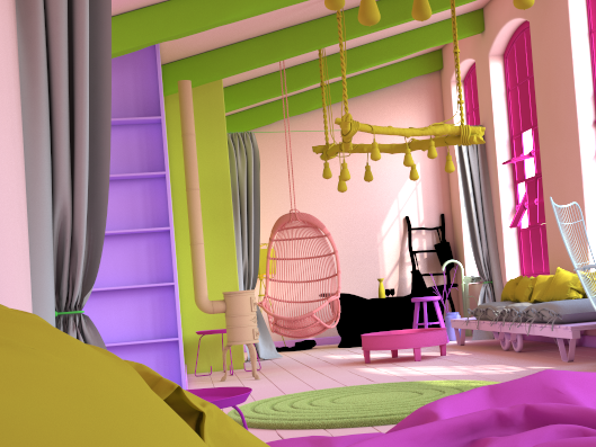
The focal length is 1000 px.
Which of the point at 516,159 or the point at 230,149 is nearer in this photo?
the point at 516,159

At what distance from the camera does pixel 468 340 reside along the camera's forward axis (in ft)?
40.5

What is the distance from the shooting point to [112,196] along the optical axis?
28.8 ft

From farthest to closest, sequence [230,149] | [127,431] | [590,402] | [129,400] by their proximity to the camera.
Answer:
[230,149] > [590,402] > [129,400] > [127,431]

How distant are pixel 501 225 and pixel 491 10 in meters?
2.62

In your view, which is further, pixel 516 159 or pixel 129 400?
pixel 516 159

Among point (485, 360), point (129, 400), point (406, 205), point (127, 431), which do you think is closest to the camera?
point (127, 431)

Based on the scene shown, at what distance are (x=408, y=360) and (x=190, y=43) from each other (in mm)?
3702

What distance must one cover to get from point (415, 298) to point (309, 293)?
2407 millimetres

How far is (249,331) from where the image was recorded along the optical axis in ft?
30.4

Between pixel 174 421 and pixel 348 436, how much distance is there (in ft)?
3.92

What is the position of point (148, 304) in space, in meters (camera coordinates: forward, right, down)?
(8.74, -1.29, 0.70)

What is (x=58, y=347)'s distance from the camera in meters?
1.18

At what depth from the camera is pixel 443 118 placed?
14.6 metres

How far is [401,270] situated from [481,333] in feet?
7.47

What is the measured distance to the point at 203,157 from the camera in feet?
35.7

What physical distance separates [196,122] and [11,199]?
740cm

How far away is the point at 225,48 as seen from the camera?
32.8ft

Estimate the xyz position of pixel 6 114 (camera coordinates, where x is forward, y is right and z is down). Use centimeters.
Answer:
(360, -101, -38)

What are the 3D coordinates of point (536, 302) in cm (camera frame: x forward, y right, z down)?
(973, 237, 78)

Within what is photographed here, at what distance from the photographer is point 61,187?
3.99 meters

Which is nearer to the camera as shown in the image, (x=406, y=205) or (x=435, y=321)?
(x=435, y=321)

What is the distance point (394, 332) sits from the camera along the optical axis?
10.5m
